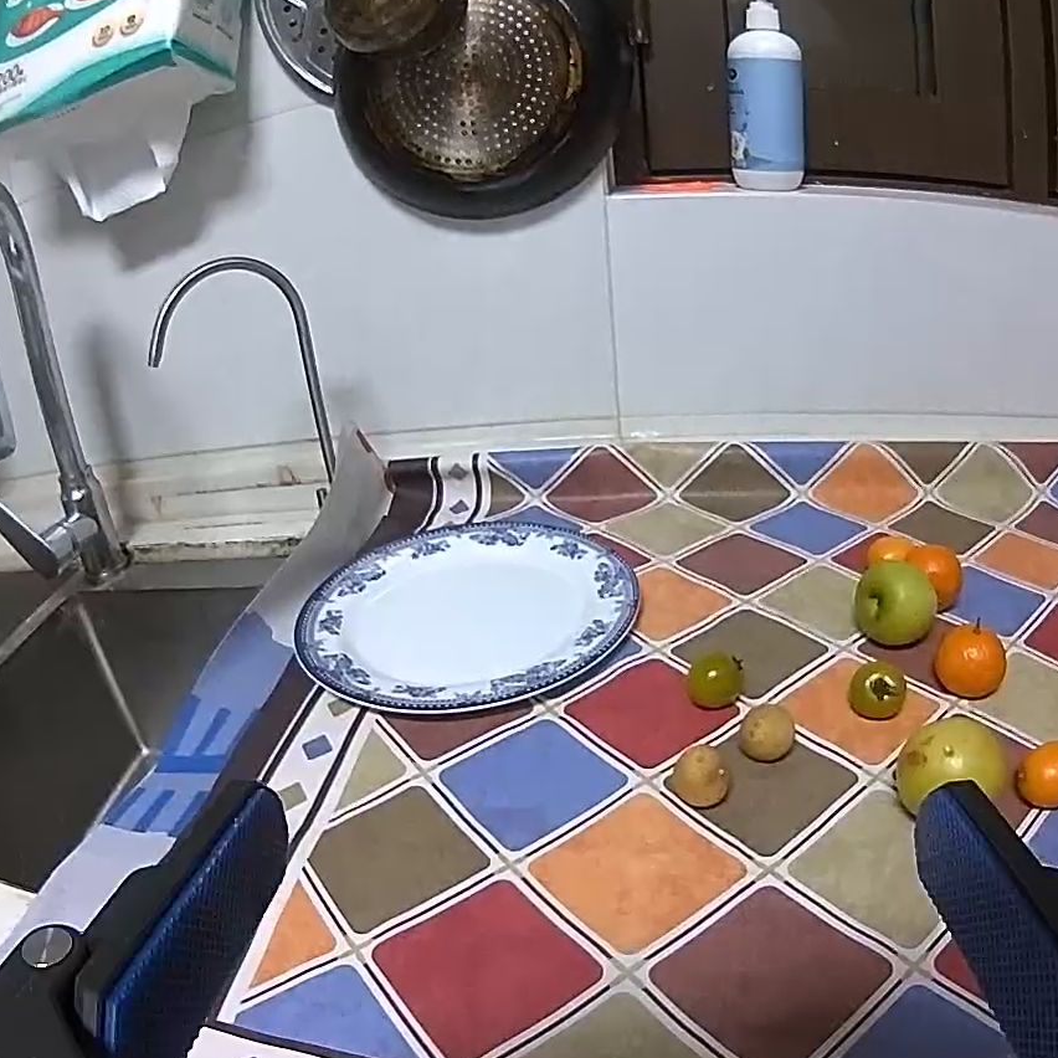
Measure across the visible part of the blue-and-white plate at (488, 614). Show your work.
Physical size ≈ 21.7 cm
Opposite edges: (297, 648), (637, 587)
Size in the image = sqrt((637 - 297)^2 + (648 - 587)^2) = 345 px
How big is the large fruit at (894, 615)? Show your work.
Physical size ≈ 4.9 cm
Opposite edges: (894, 560), (894, 646)
Size in the image = 646 - 560 = 86 px
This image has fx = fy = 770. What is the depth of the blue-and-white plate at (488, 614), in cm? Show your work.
Distance from the camera = focal length * physical size / size in the image = 770 * 21.7 / 345 = 48.4 cm
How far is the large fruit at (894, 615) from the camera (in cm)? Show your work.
Distance from the camera = focal length * physical size / size in the image = 770 * 4.9 / 86 = 43.9 cm
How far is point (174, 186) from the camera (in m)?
0.536
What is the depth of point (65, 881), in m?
0.292
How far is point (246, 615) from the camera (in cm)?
47.6
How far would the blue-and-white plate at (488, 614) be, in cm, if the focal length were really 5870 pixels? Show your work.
Distance from the camera = focal length * physical size / size in the image = 5870 * 21.7 / 345 = 369.2 cm
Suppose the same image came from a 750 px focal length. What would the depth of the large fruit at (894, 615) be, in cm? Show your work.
Distance from the camera = focal length * physical size / size in the image = 750 * 4.9 / 86 = 42.7 cm
